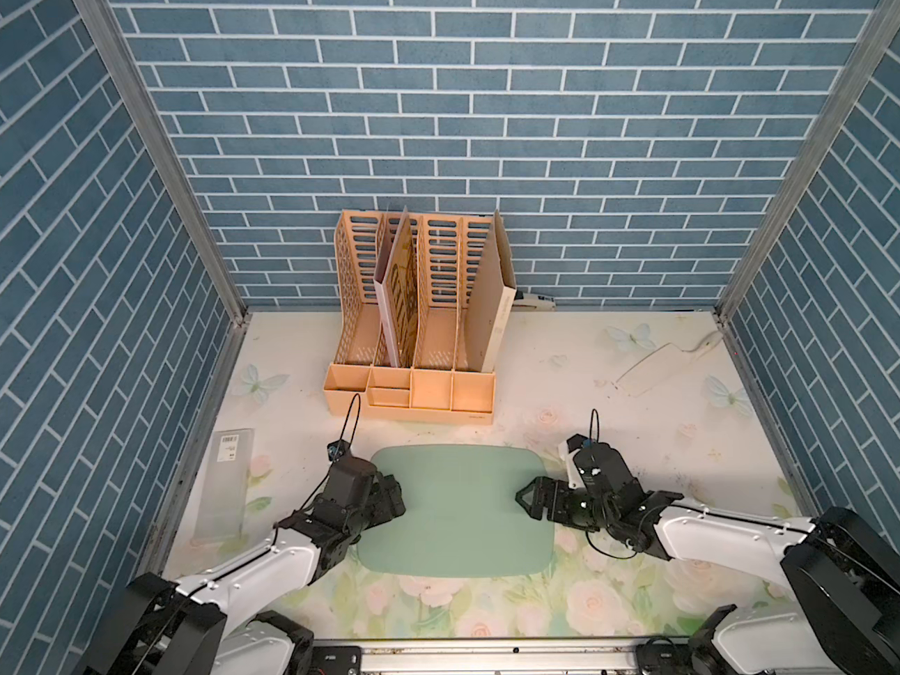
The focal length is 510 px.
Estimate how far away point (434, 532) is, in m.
0.90
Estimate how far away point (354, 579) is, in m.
0.84
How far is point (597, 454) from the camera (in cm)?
72.5
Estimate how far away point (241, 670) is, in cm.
54.9
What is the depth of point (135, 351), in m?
0.88
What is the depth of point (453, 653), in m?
0.79
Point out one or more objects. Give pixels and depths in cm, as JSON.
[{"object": "brown folder in organizer", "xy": [398, 316], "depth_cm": 95.6}, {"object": "peach desk file organizer", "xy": [418, 320], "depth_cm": 106.1}]
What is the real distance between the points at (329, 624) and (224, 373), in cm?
61.3
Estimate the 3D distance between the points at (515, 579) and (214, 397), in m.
0.74
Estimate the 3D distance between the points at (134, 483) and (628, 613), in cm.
85.0
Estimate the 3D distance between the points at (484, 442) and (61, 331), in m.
0.70
